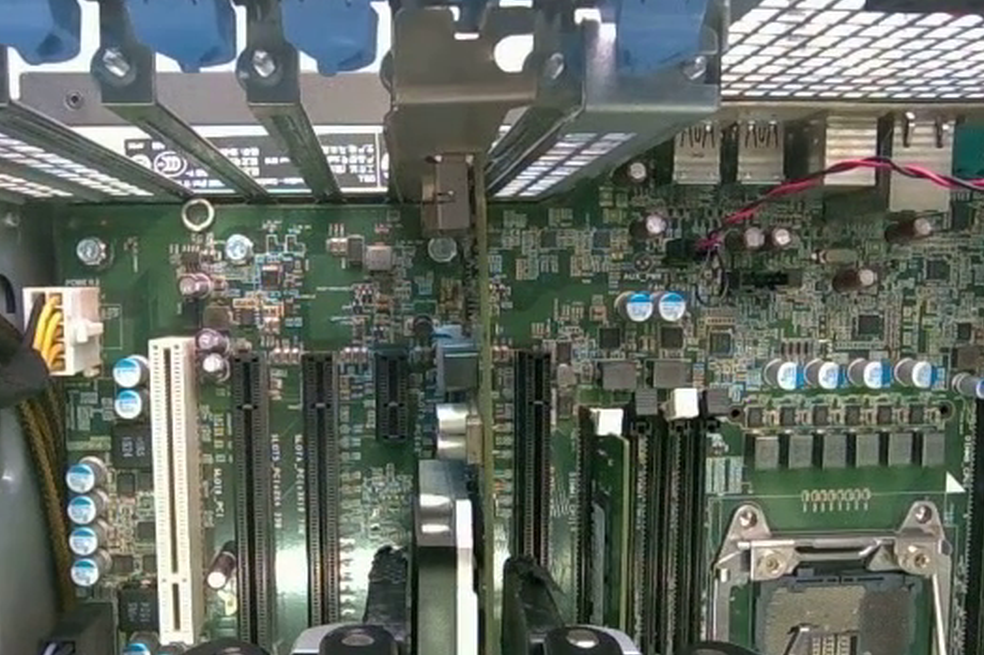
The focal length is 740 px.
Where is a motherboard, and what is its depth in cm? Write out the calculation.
Location: (727, 410)
Opposite edges: (94, 509), (976, 440)
Size in the image = √((976 − 94)² + (509 − 440)²) = 885 px
Real size ≈ 26.6 cm
Distance from the camera = focal length × real size ÷ size in the image = 740 × 26.6 ÷ 885 = 22.2 cm
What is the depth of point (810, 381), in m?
0.219
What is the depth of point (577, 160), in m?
0.146
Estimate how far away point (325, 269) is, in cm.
21.3
